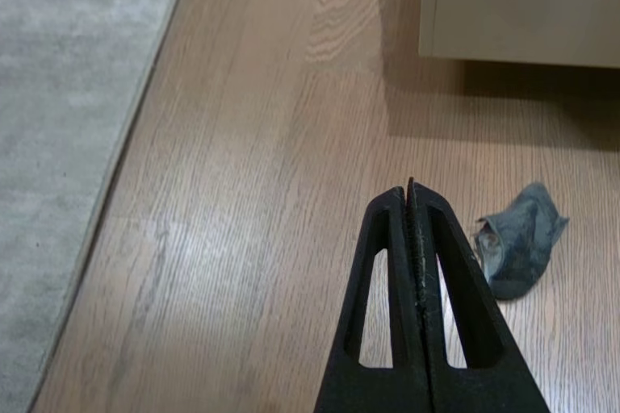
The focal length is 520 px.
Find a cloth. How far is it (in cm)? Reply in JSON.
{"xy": [517, 247], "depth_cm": 68.7}
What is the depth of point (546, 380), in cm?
67.5
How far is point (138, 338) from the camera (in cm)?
73.5
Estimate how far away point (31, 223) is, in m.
0.810
